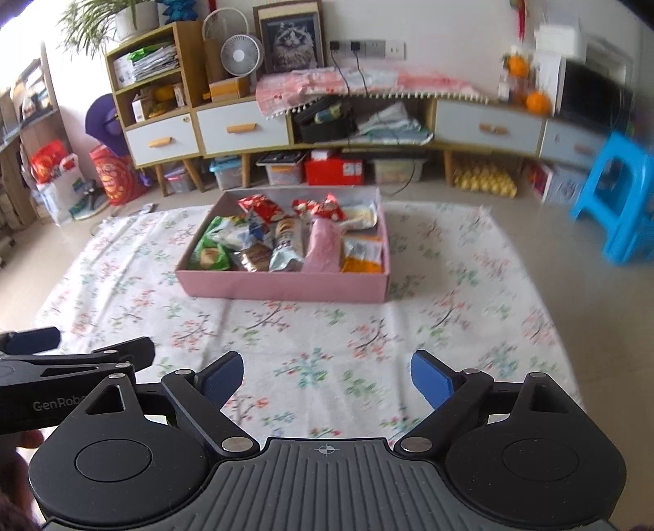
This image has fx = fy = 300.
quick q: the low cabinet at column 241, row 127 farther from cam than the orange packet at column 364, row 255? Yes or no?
Yes.
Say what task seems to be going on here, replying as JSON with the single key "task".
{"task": "picking up or sorting packaged items in a box"}
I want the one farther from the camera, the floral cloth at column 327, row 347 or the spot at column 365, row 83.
The spot at column 365, row 83.
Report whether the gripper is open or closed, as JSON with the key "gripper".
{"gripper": "open"}
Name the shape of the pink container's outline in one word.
Rectangular
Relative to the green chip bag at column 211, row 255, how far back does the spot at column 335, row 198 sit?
3 inches.
